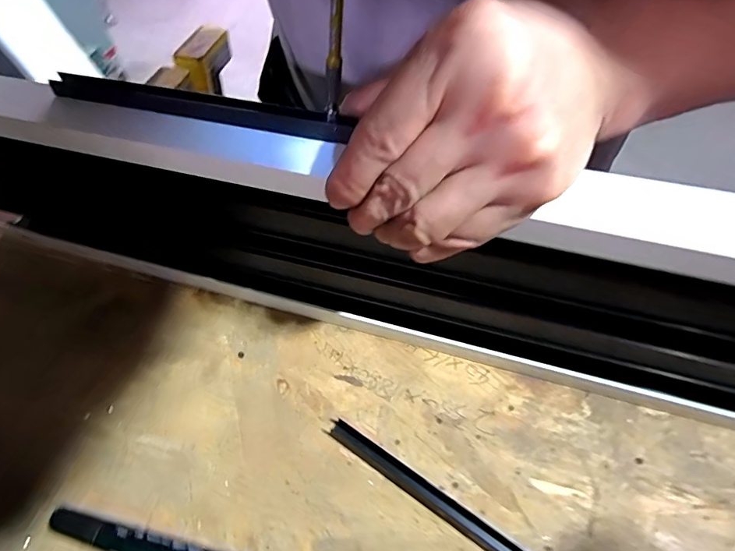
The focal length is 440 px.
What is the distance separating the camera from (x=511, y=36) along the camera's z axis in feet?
0.498

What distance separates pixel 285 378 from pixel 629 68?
24.3 centimetres

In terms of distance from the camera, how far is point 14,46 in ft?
3.455

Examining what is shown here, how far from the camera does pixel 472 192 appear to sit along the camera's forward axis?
0.175 m

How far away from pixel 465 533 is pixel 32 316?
0.325 metres

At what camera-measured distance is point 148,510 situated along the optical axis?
241 mm

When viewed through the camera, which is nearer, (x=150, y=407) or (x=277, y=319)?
(x=150, y=407)

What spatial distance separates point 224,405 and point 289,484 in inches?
2.54

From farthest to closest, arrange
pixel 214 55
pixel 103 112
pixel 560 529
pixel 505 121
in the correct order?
pixel 214 55
pixel 560 529
pixel 103 112
pixel 505 121

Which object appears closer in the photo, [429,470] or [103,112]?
[103,112]

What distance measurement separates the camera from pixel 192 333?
30.7cm

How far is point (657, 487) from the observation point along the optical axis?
272 millimetres

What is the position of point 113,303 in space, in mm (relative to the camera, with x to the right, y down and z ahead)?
(-192, 21, 309)

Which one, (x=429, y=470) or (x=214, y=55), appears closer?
(x=429, y=470)

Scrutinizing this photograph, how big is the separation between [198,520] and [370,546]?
0.098 meters

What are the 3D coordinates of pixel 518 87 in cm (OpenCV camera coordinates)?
(4.8, -6.2, 15.4)

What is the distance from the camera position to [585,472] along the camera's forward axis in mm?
275

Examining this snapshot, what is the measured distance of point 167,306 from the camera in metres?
0.314

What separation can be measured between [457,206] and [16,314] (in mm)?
327

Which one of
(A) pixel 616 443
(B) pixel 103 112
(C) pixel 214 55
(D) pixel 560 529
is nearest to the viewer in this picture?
(B) pixel 103 112

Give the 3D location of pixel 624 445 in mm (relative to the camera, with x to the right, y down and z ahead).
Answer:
(150, 102, 287)

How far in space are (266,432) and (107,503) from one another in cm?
10.0

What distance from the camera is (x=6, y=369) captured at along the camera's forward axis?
0.272 meters
